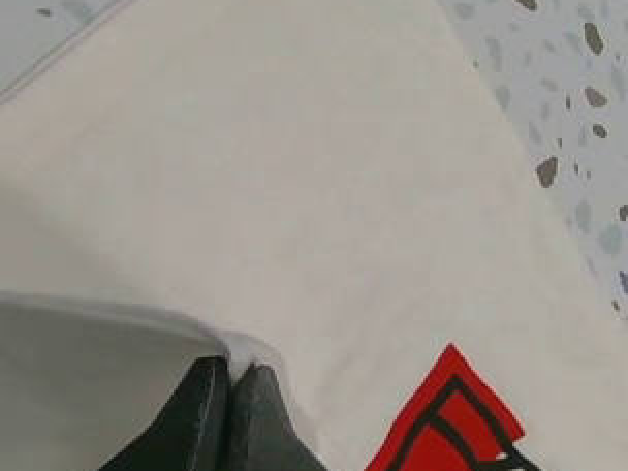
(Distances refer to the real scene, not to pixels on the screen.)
Q: Work out how far point (441, 50) is from point (300, 133).
A: 10.5 centimeters
Q: How far does point (356, 366) sit from point (265, 91)?
A: 13.1 centimeters
Q: Which would the camera see as farther away: point (602, 366) or point (265, 91)?
A: point (602, 366)
Q: need distance point (602, 366) to point (587, 290)
A: 4.5 centimeters
